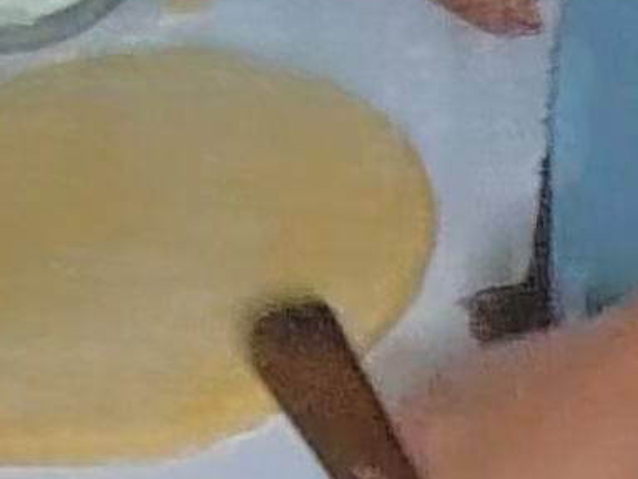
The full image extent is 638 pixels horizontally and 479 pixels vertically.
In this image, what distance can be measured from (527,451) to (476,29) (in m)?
0.773

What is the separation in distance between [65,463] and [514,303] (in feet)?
1.112

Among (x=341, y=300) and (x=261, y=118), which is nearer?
(x=341, y=300)

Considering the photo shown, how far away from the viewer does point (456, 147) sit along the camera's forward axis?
932 mm

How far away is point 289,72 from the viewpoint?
102.5 centimetres

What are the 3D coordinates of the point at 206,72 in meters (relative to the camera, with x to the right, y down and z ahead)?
(-0.104, -0.156, 1.018)

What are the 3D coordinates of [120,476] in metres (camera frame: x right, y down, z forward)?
(-0.130, 0.156, 0.751)

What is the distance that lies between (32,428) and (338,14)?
54.9 cm

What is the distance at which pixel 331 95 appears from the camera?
984mm

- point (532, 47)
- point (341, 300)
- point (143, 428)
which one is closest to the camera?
point (143, 428)

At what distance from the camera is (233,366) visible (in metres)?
0.768

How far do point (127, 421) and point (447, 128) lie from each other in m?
0.382

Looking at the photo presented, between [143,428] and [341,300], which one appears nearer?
[143,428]

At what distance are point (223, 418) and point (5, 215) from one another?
256 mm

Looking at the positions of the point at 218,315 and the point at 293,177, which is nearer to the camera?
the point at 218,315

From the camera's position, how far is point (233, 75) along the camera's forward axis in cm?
101.9

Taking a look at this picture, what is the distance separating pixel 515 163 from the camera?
91.3 centimetres

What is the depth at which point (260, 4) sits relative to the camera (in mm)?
1135

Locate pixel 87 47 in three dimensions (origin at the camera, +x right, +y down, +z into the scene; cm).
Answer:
(-23.2, -19.4, 111.0)

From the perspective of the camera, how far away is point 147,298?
32.19 inches

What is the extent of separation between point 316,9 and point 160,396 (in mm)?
517

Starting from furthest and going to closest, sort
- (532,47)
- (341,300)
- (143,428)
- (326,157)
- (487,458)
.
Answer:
(532,47)
(326,157)
(341,300)
(143,428)
(487,458)

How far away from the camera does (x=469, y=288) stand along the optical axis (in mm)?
831
